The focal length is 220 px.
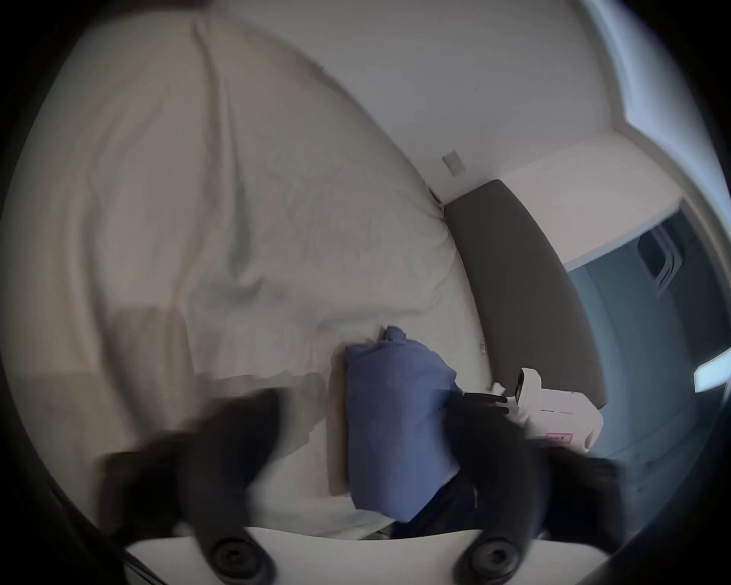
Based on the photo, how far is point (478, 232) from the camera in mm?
1229

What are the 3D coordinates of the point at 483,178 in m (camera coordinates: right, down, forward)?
(0.804, -0.792, 1.207)

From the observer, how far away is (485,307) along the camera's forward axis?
3.292 ft

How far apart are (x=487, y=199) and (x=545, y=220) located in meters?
0.44

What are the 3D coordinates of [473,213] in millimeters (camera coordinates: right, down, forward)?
(743, -557, 1314)

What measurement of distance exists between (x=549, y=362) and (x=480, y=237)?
834 millimetres

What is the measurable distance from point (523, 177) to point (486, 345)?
1223mm

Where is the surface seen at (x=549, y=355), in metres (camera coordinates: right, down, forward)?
(0.798, 0.270, 0.694)

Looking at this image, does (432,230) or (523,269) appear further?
(523,269)

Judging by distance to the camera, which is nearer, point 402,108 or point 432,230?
point 432,230

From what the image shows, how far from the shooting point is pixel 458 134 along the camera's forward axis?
985 mm

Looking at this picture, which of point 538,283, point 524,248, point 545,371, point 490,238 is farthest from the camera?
point 490,238

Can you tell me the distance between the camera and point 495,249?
109.2 cm

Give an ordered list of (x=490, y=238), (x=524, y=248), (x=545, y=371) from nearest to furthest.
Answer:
(x=545, y=371), (x=524, y=248), (x=490, y=238)

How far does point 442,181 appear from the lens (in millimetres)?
1277

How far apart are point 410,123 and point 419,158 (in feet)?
0.78

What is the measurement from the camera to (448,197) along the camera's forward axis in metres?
1.38

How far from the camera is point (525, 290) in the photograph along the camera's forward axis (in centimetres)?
88.5

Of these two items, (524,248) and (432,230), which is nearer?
(432,230)

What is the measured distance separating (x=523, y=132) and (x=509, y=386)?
1.46 m

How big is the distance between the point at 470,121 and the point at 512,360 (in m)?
1.31

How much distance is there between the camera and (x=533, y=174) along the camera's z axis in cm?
108.6

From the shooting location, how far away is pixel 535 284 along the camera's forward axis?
86.0 cm
